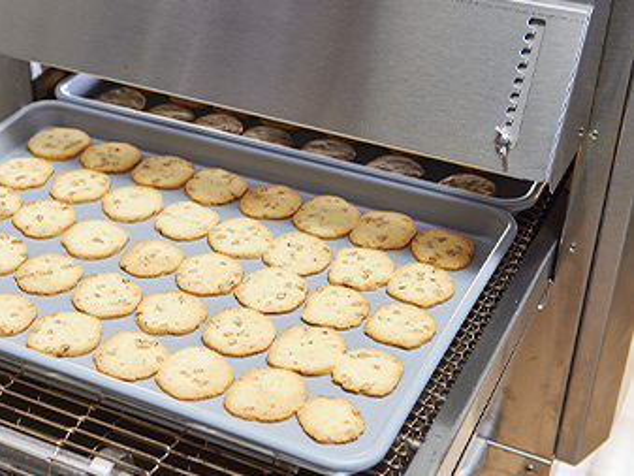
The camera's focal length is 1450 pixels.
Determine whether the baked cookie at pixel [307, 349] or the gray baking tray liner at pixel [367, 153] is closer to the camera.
the baked cookie
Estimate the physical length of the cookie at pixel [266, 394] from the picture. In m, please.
approx. 0.07 metres
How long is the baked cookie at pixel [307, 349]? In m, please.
approx. 0.07 metres
